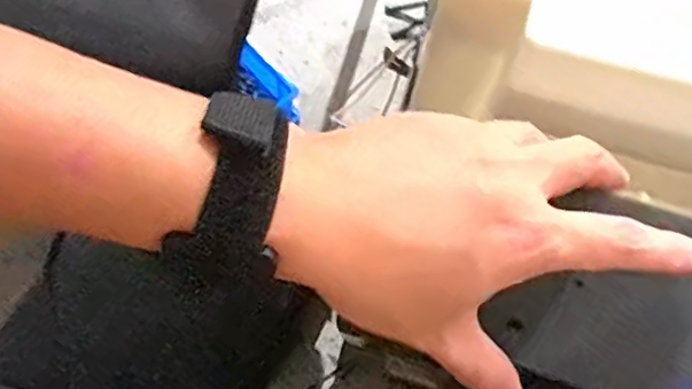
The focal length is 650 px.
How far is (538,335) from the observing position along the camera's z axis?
0.27m

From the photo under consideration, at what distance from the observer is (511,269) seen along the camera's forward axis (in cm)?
22.5

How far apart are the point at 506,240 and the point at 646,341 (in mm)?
94

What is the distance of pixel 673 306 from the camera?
270mm

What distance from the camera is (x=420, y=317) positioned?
0.739 ft

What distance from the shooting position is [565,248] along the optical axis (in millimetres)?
228

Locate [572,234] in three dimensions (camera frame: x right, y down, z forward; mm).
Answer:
(76, 13, 228)

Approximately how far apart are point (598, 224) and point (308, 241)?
0.341 feet

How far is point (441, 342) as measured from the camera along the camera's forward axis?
0.24 m

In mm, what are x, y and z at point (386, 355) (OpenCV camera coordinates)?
(47, 198, 845)

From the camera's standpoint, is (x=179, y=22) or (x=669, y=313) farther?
(x=179, y=22)

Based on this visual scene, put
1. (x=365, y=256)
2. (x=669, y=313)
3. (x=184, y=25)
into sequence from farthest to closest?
(x=184, y=25) → (x=669, y=313) → (x=365, y=256)

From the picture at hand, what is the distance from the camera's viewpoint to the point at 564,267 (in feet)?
0.76

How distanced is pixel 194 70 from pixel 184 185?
0.31m

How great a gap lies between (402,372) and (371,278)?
2.173ft

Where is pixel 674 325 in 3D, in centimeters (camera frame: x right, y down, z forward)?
(12.8, 5.0, 27.0)

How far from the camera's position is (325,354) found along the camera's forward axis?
0.84 m

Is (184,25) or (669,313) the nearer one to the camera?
(669,313)

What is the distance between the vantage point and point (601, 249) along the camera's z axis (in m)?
0.23

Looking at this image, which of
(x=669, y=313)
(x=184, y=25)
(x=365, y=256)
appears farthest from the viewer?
(x=184, y=25)

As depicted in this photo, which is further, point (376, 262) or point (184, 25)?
point (184, 25)

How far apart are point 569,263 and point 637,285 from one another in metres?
0.06
